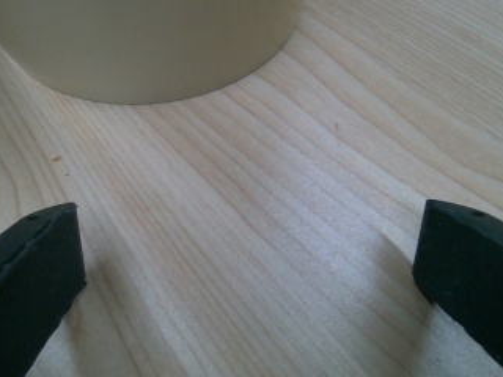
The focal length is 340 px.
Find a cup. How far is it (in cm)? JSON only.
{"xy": [117, 51], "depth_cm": 10.0}
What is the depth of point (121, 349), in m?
0.087
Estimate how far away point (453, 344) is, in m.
0.087
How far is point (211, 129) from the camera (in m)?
0.118
